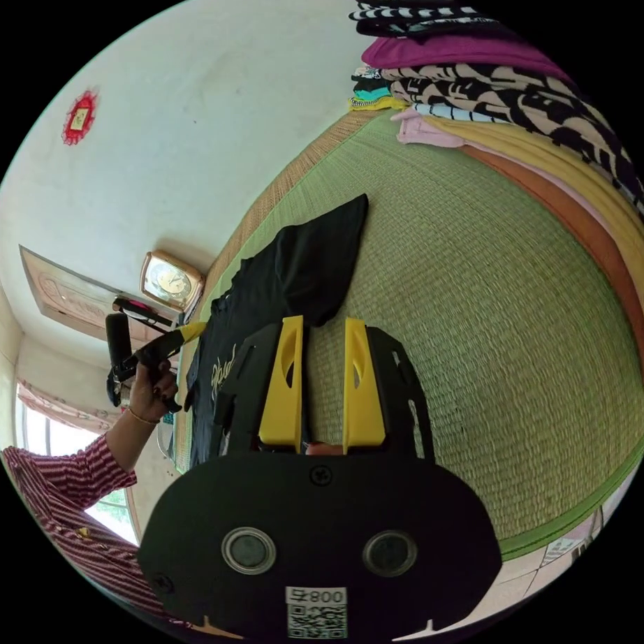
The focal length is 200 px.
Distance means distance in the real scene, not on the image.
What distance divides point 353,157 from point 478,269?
41.3cm

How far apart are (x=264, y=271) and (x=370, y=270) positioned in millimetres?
293

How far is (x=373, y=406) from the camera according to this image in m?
0.069

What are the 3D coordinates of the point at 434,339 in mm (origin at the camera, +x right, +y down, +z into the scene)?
(105, 16, 164)

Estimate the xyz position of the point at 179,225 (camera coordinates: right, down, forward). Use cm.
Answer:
(-74.9, -50.7, 79.3)

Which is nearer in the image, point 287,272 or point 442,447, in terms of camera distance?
point 442,447

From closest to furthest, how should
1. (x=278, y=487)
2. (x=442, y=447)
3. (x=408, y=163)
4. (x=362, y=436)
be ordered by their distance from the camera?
(x=278, y=487) → (x=362, y=436) → (x=442, y=447) → (x=408, y=163)

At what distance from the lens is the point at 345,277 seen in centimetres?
26.4

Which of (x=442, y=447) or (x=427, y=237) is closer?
(x=442, y=447)

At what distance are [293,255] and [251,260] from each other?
0.223 meters

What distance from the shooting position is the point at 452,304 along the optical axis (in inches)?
6.32

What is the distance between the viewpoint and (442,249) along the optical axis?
0.182 meters

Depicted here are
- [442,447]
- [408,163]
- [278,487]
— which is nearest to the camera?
[278,487]

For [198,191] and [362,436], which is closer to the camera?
[362,436]

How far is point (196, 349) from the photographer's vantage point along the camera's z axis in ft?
2.447

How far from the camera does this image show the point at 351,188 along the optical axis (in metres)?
0.333

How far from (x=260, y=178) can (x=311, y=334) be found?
0.843 metres

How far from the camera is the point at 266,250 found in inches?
18.75

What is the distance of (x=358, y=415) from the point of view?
0.219ft

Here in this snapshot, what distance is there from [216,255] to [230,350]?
0.837m

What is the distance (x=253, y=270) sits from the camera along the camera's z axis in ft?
1.620

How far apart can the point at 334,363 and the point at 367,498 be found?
0.200 meters

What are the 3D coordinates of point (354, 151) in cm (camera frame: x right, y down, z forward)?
(8.0, -42.6, 37.5)
